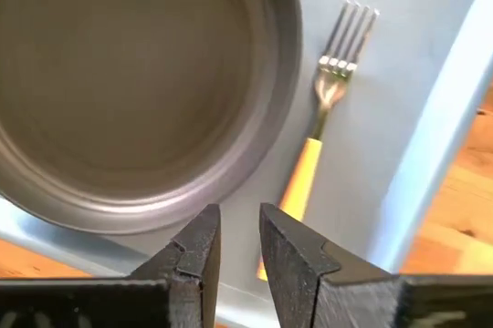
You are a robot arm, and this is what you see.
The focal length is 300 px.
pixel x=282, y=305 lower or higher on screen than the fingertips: Lower.
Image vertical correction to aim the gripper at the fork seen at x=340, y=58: Up.
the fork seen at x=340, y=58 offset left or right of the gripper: Right 0.081m.
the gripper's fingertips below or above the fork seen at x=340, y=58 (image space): Below.
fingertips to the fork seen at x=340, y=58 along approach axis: 0.132m.
